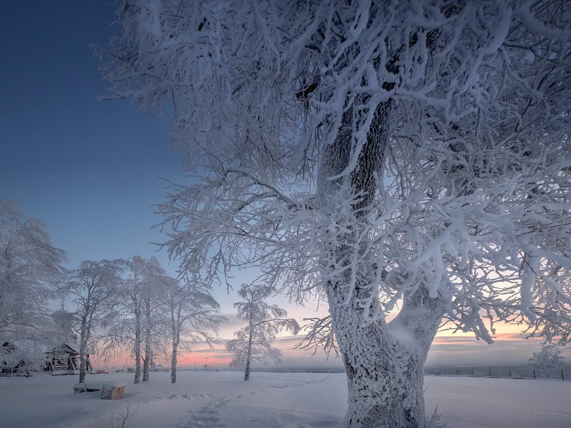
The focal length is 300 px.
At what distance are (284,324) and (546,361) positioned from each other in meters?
16.3

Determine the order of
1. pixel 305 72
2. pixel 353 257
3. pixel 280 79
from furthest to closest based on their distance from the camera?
1. pixel 305 72
2. pixel 280 79
3. pixel 353 257

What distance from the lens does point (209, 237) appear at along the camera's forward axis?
3.87m

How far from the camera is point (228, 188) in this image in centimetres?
385

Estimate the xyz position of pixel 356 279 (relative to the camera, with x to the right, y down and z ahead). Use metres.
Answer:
(0.81, 0.74, 3.34)

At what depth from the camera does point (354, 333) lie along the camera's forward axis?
349 cm

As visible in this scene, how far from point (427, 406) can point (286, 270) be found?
730cm

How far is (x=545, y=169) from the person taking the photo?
280 centimetres

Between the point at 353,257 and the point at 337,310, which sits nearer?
the point at 353,257

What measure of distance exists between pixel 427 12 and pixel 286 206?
81.7 inches

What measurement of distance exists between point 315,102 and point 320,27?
5.16ft

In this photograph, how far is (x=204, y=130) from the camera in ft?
10.3

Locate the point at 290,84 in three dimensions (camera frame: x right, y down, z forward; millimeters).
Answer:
(57, -1585, 3608)

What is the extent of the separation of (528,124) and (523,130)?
0.45ft

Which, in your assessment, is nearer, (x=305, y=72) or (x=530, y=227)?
(x=530, y=227)

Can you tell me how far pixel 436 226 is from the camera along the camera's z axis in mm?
3185

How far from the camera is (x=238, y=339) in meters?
17.8

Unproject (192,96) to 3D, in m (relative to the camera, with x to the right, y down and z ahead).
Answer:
(-0.95, -1.20, 3.02)

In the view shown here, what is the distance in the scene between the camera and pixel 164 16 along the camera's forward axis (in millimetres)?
3199

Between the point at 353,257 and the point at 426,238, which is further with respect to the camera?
the point at 426,238

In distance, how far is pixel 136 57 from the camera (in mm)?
3573

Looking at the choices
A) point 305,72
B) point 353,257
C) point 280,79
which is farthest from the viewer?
point 305,72

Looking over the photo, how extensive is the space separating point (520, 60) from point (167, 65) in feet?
13.9
